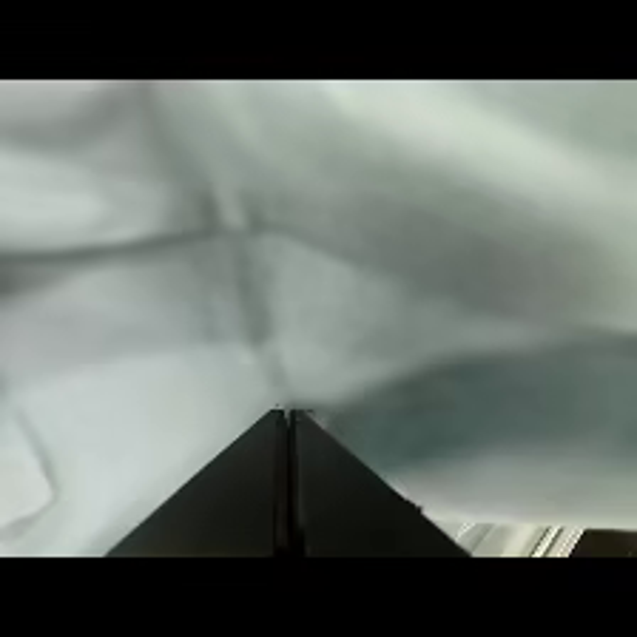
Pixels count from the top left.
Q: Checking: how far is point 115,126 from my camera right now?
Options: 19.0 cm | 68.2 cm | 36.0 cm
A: 19.0 cm
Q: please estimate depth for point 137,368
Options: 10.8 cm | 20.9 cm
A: 20.9 cm
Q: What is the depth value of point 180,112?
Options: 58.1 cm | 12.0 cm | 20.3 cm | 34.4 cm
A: 20.3 cm
